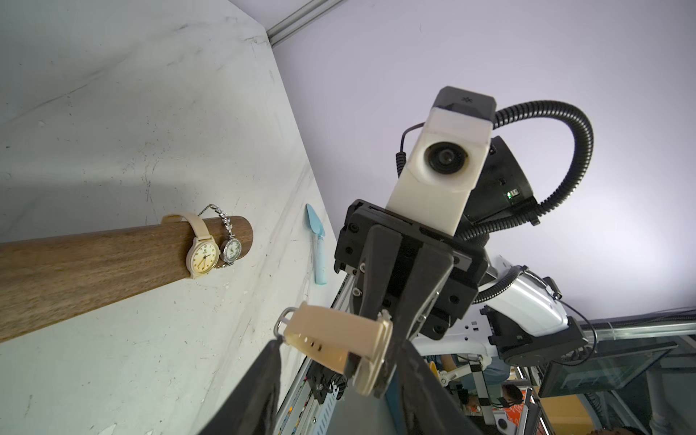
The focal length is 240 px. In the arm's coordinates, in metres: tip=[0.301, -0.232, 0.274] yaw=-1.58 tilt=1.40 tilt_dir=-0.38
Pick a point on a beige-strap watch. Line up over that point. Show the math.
Beige-strap watch: at (335, 335)
Going straight down, the gripper lands at: (34, 390)
Error right in the picture ~ 0.004 m
Error up in the picture ~ 0.008 m
Picture right, in the arm's axes = (cos(yaw), sin(yaw)) = (cos(-1.58), sin(-1.58)) = (-0.009, -1.000)
Picture up, in the arm's axes = (-sin(yaw), cos(yaw)) = (1.000, -0.009)
Move = error right * picture right + error up * picture up = 0.004 * (-0.009, -1.000) + 0.008 * (1.000, -0.009) = (0.008, -0.004) m
Target = tip + move = (0.301, -0.232) + (0.008, -0.004) = (0.309, -0.236) m
Distance to move = sqrt(0.008**2 + (-0.004)**2) = 0.009 m
Lined up already (within 0.02 m)? 0.009 < 0.02, so yes
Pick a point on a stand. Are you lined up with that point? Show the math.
Stand: at (94, 264)
Going straight down, the gripper lands at: (34, 390)
Error right in the picture ~ -0.037 m (measured parallel to the ground, though from here the point appears right of the landing spot)
Error up in the picture ~ 0.060 m
Picture right, in the arm's axes = (cos(yaw), sin(yaw)) = (cos(-1.58), sin(-1.58)) = (-0.009, -1.000)
Picture up, in the arm's axes = (-sin(yaw), cos(yaw)) = (1.000, -0.009)
Move = error right * picture right + error up * picture up = -0.037 * (-0.009, -1.000) + 0.060 * (1.000, -0.009) = (0.060, 0.036) m
Target = tip + move = (0.301, -0.232) + (0.060, 0.036) = (0.361, -0.196) m
Distance to move = sqrt(0.060**2 + 0.036**2) = 0.070 m
Lined up (within 0.02 m)? 0.070 >= 0.02, so no
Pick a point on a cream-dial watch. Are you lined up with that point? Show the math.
Cream-dial watch: at (202, 259)
Going straight down, the gripper lands at: (34, 390)
Error right in the picture ~ 0.032 m
Error up in the picture ~ 0.097 m
Picture right, in the arm's axes = (cos(yaw), sin(yaw)) = (cos(-1.58), sin(-1.58)) = (-0.009, -1.000)
Picture up, in the arm's axes = (-sin(yaw), cos(yaw)) = (1.000, -0.009)
Move = error right * picture right + error up * picture up = 0.032 * (-0.009, -1.000) + 0.097 * (1.000, -0.009) = (0.097, -0.033) m
Target = tip + move = (0.301, -0.232) + (0.097, -0.033) = (0.398, -0.265) m
Distance to move = sqrt(0.097**2 + (-0.033)**2) = 0.102 m
Lined up (within 0.02 m)? 0.102 >= 0.02, so no
